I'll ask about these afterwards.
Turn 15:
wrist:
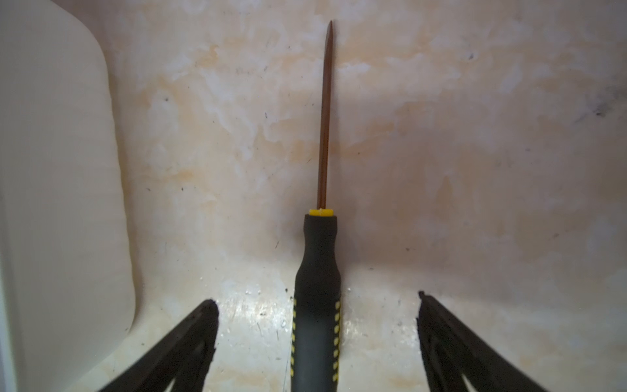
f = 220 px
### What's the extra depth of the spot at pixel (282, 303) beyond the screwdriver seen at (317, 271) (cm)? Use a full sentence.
Compared with the screwdriver seen at (317, 271), the spot at pixel (282, 303) is farther from the lens by 2.7 cm.

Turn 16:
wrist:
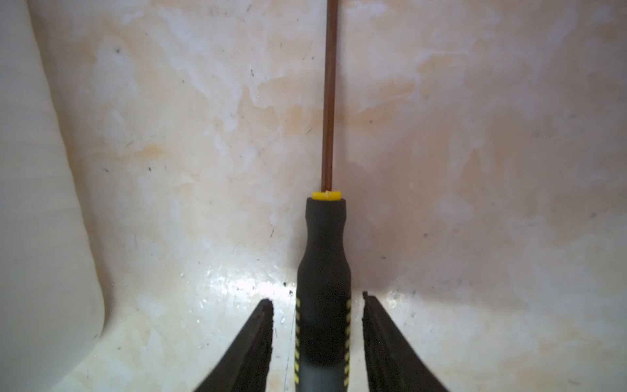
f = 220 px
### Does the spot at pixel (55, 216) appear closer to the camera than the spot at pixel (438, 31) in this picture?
no

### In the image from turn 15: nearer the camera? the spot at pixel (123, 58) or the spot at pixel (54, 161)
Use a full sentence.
Looking at the spot at pixel (123, 58) and the spot at pixel (54, 161), what sits nearer the lens is the spot at pixel (54, 161).

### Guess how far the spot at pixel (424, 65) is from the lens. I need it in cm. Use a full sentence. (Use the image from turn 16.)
Measured from the camera, the spot at pixel (424, 65) is 9.0 cm away.

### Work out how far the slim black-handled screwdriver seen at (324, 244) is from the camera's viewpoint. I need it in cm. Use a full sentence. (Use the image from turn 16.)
The slim black-handled screwdriver seen at (324, 244) appears at a camera distance of 8.7 cm.

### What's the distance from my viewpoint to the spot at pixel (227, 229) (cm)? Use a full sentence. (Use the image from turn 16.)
The spot at pixel (227, 229) lies at roughly 11.2 cm from the camera.

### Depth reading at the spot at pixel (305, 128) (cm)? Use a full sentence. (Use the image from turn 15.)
The range from the camera to the spot at pixel (305, 128) is 12.5 cm.

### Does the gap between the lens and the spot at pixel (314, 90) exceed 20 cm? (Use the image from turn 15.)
no

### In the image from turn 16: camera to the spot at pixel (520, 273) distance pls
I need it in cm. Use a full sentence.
By my estimate, the spot at pixel (520, 273) is 9.8 cm from the camera.

